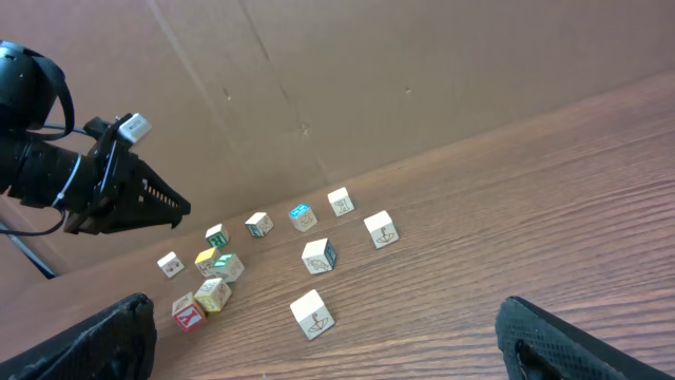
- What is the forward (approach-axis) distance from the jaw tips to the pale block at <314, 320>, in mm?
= 177
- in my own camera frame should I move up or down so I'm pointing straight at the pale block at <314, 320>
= down
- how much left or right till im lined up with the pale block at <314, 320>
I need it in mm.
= left by 20
